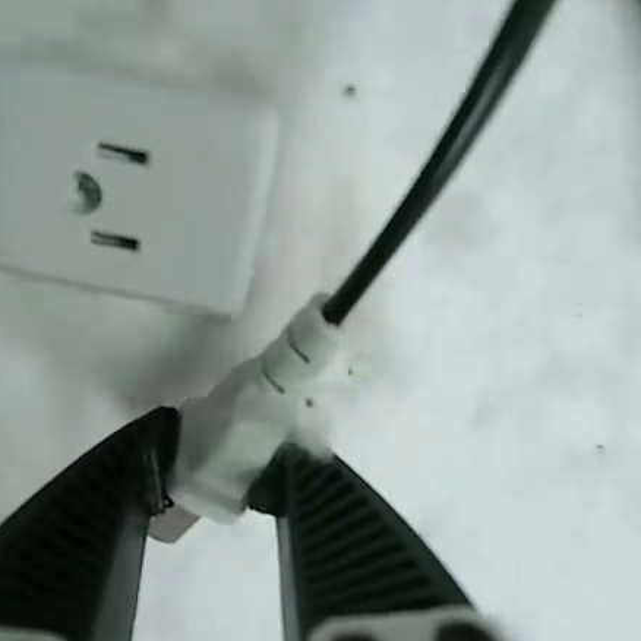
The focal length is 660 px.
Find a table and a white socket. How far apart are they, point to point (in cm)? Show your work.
Table: pixel (526, 480), depth ≈ 13.1 cm
White socket: pixel (85, 189), depth ≈ 9.1 cm
Difference in the image plane ≈ 9.1 cm
Depth difference = 13.1 - 9.1 = 4.0 cm
Distance = √(difference in the image plane² + depth difference²) = √(9.1² + 4.0²) = 9.9 cm
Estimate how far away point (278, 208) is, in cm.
10.7
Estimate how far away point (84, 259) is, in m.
0.094
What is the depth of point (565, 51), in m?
0.095
